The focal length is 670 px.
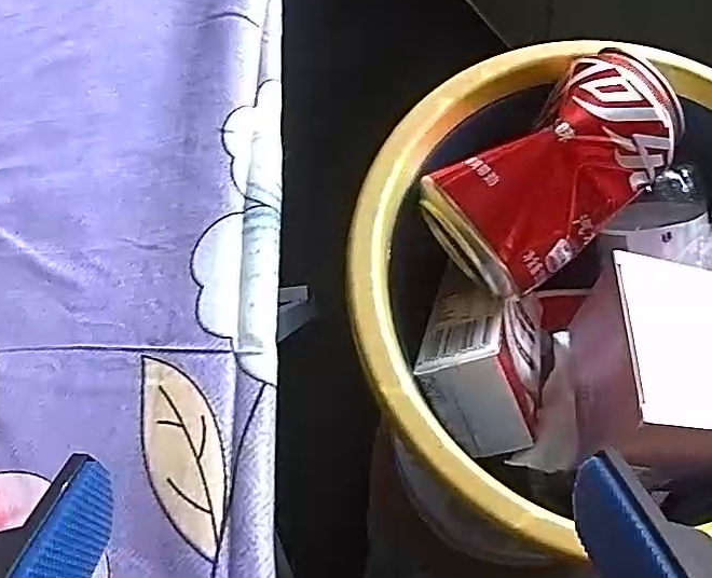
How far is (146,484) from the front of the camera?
174mm

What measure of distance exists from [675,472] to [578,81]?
157 millimetres

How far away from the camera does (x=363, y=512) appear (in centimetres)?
83.8

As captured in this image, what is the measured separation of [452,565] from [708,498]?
0.314m

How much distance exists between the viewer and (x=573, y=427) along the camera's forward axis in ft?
0.856

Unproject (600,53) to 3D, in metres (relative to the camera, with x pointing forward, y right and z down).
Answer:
(0.262, 0.106, -0.102)

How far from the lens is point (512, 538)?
202 mm

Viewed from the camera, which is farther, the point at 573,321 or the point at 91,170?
the point at 573,321

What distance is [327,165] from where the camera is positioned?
107.8 cm

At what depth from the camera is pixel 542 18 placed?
919 mm

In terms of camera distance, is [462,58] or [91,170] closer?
[91,170]

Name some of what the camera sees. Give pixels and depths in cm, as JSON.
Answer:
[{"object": "white square box", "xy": [709, 354], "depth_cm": 22.1}, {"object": "crushed red drink can", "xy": [557, 181], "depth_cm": 24.2}, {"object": "small red-and-white carton", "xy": [475, 362], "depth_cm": 25.7}]

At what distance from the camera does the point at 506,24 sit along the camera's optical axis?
3.428 feet

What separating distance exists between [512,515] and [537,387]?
9.5 centimetres

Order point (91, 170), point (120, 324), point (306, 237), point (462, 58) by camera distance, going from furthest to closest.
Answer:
point (462, 58), point (306, 237), point (91, 170), point (120, 324)

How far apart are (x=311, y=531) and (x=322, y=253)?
410 mm

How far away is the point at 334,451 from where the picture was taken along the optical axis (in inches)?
34.57

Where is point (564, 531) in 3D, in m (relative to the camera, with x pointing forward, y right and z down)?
(0.196, 0.067, 0.077)
